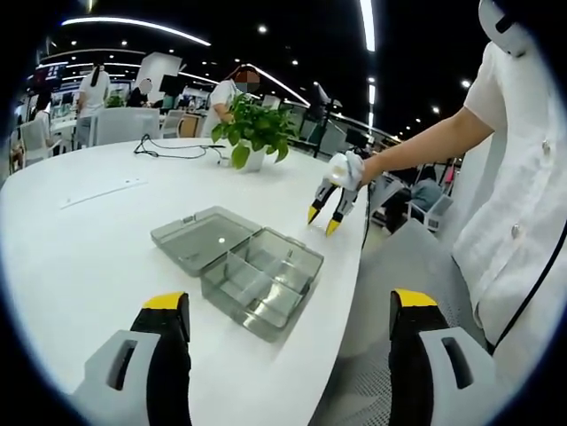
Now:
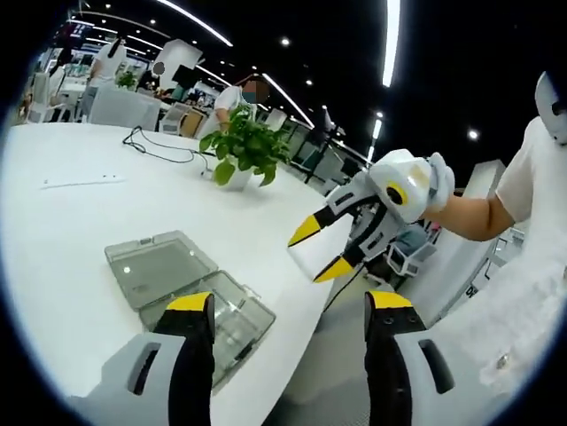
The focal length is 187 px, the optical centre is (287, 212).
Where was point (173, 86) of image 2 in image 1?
[161, 97]
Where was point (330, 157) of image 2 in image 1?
[332, 130]
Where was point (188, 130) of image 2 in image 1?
[187, 134]
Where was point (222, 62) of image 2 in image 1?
[204, 63]
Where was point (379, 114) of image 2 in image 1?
[371, 80]
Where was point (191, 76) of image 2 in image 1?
[177, 83]
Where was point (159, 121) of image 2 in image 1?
[159, 130]
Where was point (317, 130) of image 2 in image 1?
[314, 107]
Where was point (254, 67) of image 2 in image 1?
[237, 60]
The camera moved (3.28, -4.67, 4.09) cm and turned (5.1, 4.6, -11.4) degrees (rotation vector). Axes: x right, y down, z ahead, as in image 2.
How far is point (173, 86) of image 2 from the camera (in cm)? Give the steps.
Same point in image 1: (161, 97)
Lens distortion: too large to triangulate
Depth ≈ 277.7 cm
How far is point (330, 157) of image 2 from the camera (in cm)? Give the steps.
Same point in image 1: (332, 130)
Lens distortion: too large to triangulate
Depth ≈ 532.7 cm
